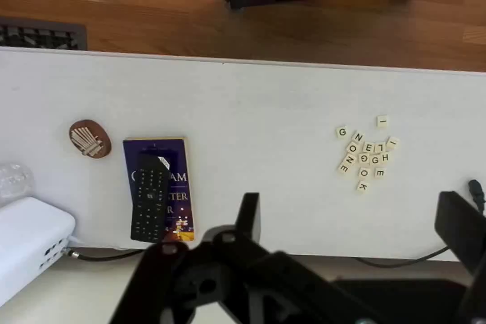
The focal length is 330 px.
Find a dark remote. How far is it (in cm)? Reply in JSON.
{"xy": [149, 197], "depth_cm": 56.9}
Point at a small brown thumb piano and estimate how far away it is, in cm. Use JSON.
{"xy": [90, 138], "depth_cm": 58.8}
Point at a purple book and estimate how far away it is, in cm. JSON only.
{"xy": [178, 162], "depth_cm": 57.1}
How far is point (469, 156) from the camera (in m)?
0.595
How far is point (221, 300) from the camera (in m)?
0.116
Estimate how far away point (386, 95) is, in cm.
56.7
